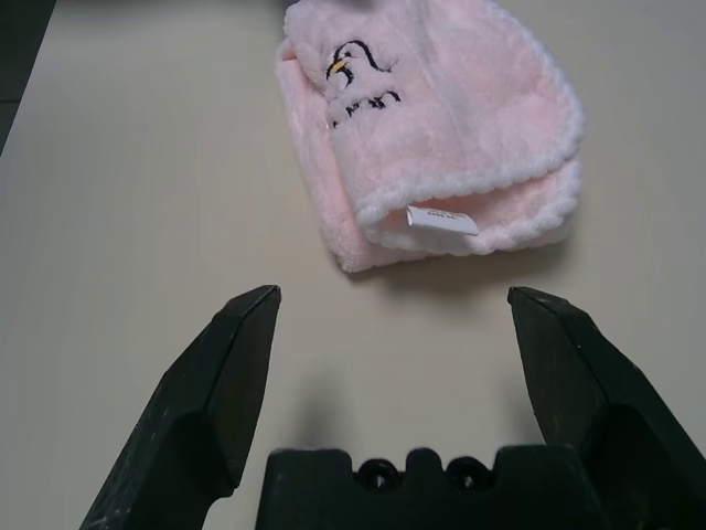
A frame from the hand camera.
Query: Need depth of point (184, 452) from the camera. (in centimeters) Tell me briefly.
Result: From the viewpoint of this photo, point (184, 452) is 7.3cm away.
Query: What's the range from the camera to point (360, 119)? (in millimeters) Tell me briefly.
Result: Point (360, 119) sits 177mm from the camera.
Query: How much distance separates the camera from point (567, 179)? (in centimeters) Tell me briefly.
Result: Along the camera's viewing axis, point (567, 179) is 17.5cm out.
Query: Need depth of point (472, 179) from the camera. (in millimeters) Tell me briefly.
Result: Looking through the camera, point (472, 179) is about 167mm away.
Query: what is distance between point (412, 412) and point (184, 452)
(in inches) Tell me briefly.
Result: Point (184, 452) lies at a distance from point (412, 412) of about 3.9in.
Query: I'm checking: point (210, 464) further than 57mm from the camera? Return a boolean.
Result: True
